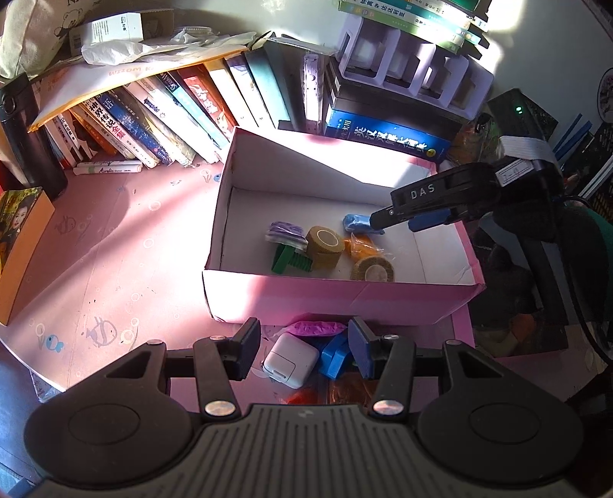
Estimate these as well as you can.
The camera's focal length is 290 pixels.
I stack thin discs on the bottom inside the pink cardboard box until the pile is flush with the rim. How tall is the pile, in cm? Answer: 10.0 centimetres
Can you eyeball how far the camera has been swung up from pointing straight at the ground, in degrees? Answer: 37°
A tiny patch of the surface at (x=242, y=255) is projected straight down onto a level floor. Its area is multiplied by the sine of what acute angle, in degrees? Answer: 88°
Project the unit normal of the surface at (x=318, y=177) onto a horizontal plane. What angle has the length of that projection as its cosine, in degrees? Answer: 1°
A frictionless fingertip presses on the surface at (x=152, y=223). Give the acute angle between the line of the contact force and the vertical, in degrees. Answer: 0°
